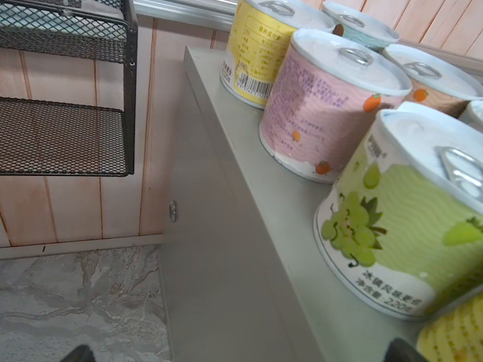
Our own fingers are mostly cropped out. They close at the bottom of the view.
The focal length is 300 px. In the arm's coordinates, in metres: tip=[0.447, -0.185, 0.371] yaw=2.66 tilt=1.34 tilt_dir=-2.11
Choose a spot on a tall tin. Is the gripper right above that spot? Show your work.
Tall tin: at (433, 208)
Going straight down, the gripper lands: below the image
Error right in the image ≈ 0.059 m
Error up in the image ≈ 0.034 m
Image right, in the arm's axes = (cos(yaw), sin(yaw)) = (cos(2.66), sin(2.66)) = (-0.886, 0.463)
Image up, in the arm's axes = (-sin(yaw), cos(yaw)) = (-0.463, -0.886)
Move = error right * image right + error up * image up = 0.059 * (-0.886, 0.463) + 0.034 * (-0.463, -0.886) = (-0.068, -0.003) m
Goal = tip + move = (0.447, -0.185) + (-0.068, -0.003) = (0.379, -0.188) m
Distance to move = sqrt((-0.068)^2 + (-0.003)^2) = 0.068 m
Lined up (within 0.02 m)? 0.068 >= 0.02, so no
